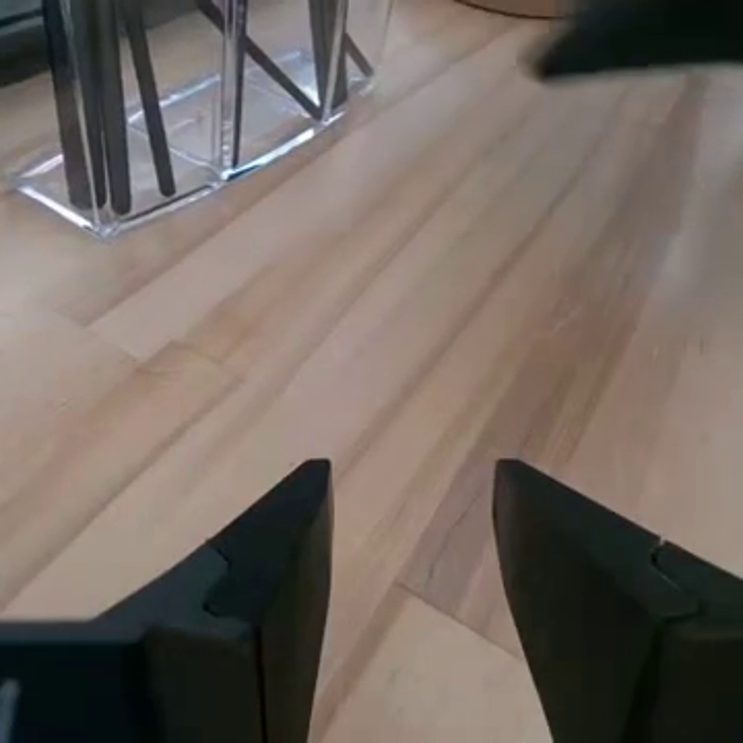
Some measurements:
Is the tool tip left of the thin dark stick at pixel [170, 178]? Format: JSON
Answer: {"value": false}
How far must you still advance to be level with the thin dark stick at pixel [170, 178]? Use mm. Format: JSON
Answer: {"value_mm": 155}
